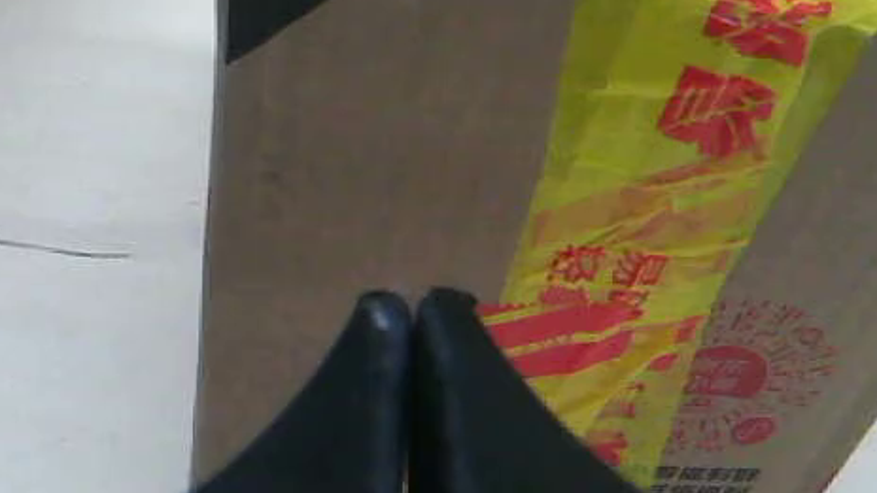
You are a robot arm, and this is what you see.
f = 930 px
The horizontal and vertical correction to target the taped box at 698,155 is 5.3 centimetres to the right and 1.4 centimetres up.
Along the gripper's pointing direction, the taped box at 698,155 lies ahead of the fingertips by 5.2 centimetres.
